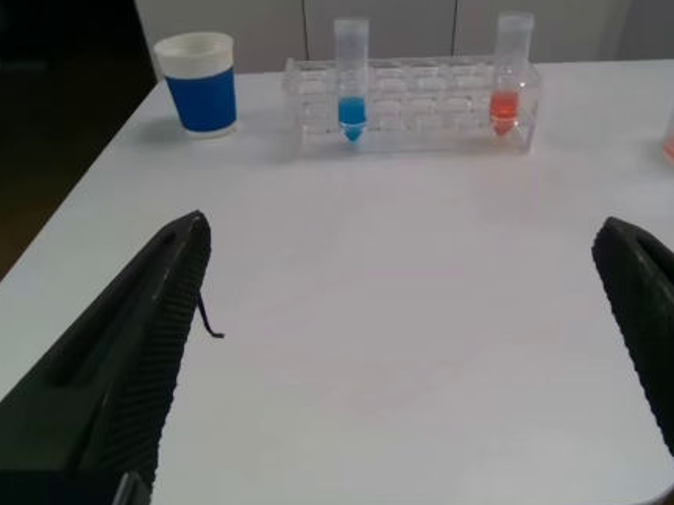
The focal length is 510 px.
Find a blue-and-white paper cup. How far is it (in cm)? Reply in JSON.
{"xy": [195, 53], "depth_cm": 52.6}
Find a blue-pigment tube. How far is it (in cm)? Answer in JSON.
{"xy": [351, 25], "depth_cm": 45.3}
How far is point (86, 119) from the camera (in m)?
2.408
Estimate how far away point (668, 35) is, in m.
1.229
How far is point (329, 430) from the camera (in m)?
0.271
